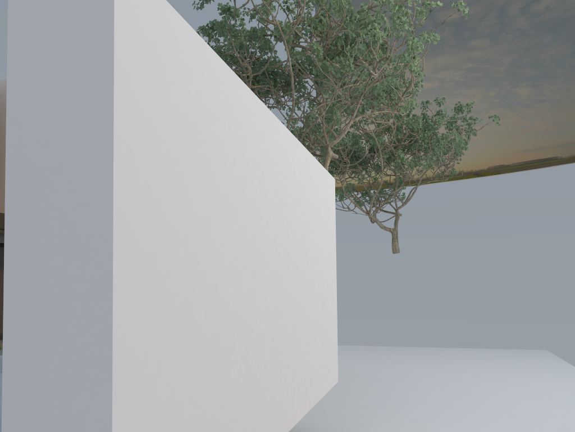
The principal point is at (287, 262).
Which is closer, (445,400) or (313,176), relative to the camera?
(313,176)

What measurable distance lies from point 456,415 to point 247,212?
4.92 metres

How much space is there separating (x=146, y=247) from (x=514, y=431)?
18.0ft

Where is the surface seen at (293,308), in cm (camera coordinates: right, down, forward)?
(5, 37, 401)

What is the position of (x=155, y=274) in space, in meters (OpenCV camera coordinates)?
(-0.54, 0.05, 2.02)

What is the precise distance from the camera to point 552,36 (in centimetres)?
1610

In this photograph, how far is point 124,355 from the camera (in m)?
1.81

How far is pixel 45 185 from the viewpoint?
186 cm

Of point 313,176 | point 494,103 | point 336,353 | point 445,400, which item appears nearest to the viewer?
point 313,176

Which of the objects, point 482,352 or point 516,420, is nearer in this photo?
point 516,420

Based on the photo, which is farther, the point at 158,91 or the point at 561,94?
the point at 561,94

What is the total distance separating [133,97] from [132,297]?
0.76 metres

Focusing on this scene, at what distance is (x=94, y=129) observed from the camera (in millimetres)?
1806

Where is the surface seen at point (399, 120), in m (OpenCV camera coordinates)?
(2.80, -3.56, 12.41)

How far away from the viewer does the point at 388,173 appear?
19.4 m

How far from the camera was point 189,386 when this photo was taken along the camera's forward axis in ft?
7.49

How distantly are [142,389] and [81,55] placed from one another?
127cm

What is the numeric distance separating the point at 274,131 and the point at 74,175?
2033 millimetres

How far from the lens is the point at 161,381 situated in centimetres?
205

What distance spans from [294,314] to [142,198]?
2259mm

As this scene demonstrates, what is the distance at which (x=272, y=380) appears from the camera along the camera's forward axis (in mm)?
3429

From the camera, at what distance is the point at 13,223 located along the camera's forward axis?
189cm

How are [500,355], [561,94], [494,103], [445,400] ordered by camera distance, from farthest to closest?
[494,103] → [561,94] → [500,355] → [445,400]
